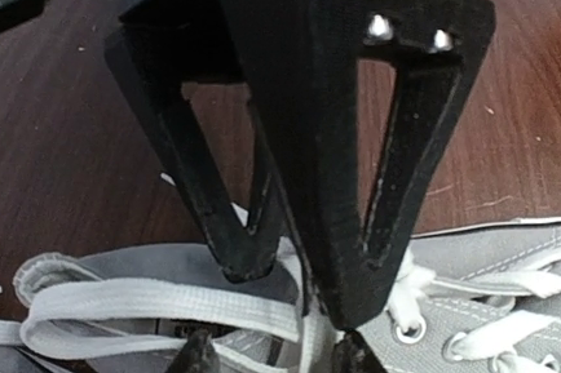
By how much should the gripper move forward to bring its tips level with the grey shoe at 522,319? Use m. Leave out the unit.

0.007

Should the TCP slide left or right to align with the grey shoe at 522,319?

right

